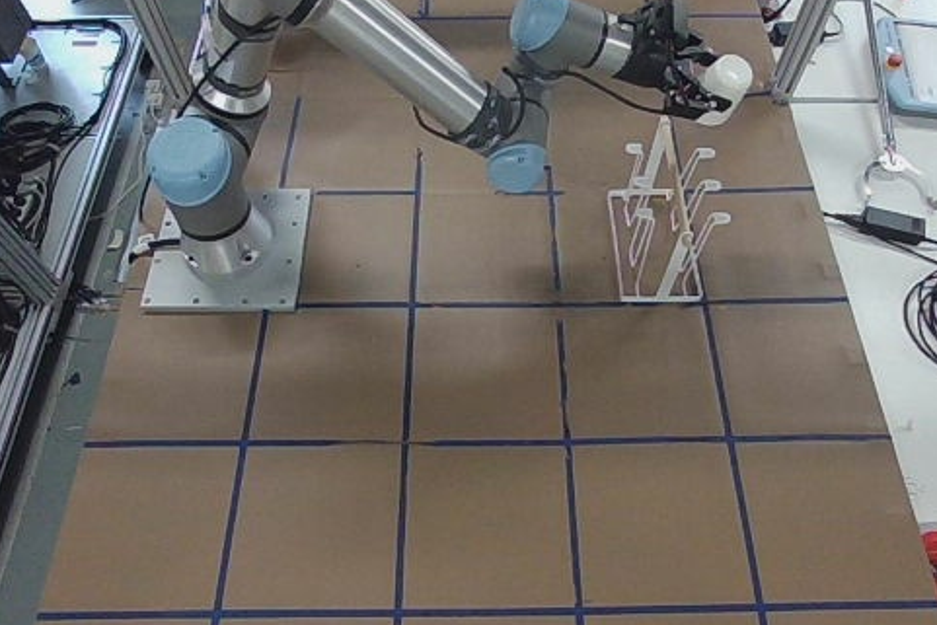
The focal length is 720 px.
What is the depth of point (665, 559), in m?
0.976
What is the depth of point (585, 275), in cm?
120.4
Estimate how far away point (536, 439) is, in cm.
106.1
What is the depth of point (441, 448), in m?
1.057
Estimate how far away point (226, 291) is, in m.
1.180
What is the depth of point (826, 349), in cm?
113.0
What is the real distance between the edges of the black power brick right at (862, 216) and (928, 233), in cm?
11.8
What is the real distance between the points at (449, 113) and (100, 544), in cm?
74.8
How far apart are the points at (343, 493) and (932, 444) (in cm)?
91.3
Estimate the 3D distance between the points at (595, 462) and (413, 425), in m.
0.273
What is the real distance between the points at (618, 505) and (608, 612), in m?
0.145
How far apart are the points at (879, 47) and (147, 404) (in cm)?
157.7
